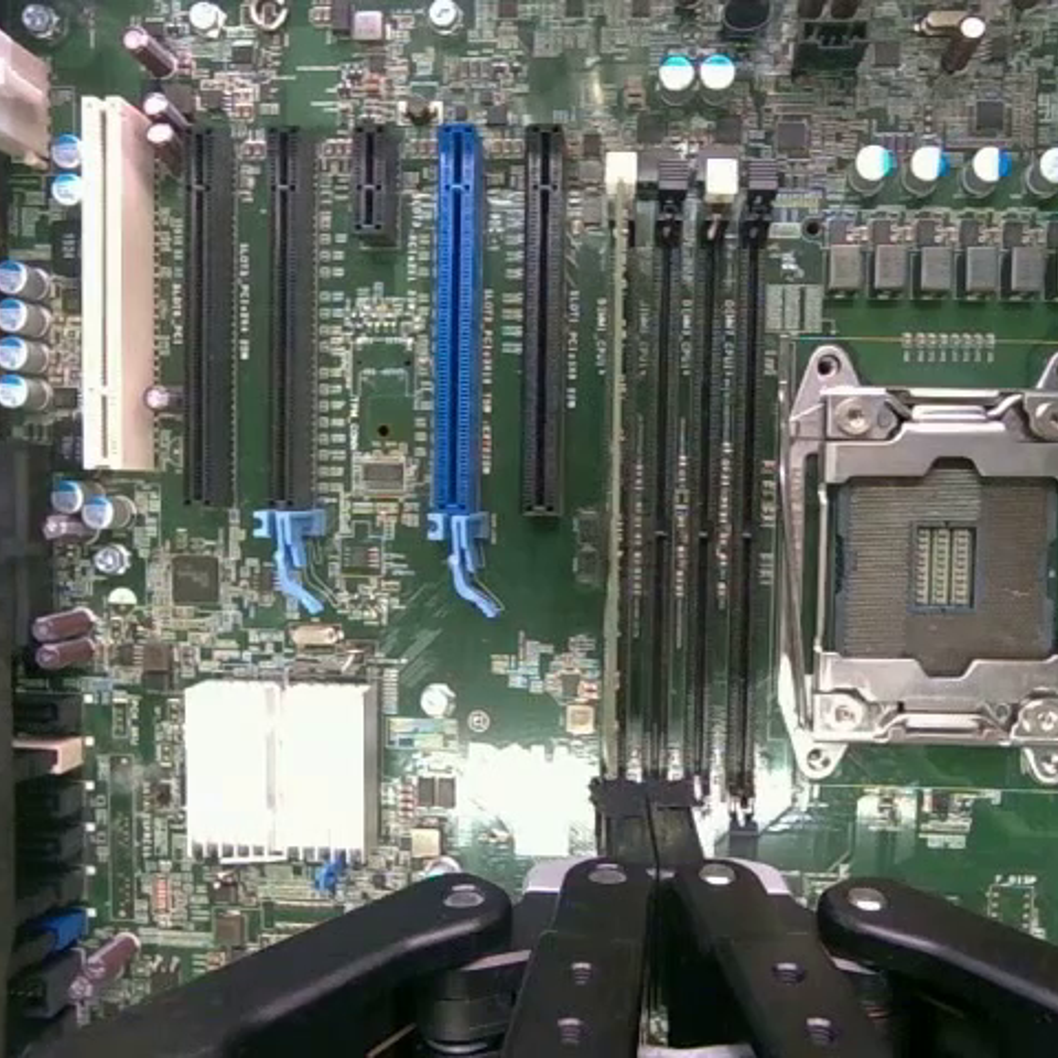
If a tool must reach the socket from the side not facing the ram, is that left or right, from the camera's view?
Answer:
right
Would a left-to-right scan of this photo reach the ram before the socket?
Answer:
yes
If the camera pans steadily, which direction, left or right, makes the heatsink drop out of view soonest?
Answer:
right
